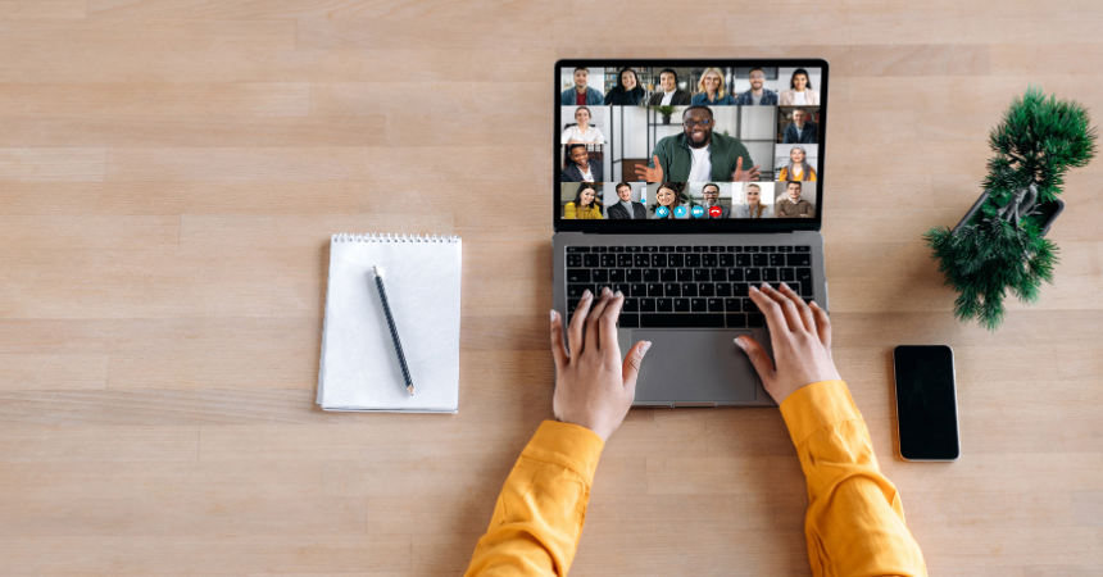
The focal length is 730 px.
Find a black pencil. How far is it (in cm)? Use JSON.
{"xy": [393, 330], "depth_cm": 81.9}
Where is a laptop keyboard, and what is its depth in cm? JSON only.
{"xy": [686, 280], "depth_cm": 82.4}
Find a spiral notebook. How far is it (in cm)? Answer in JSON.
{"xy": [414, 322], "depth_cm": 83.7}
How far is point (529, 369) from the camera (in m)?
0.837
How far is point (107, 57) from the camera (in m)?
0.895
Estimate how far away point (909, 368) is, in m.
0.822
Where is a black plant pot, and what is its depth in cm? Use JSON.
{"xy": [1042, 207], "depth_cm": 80.9}
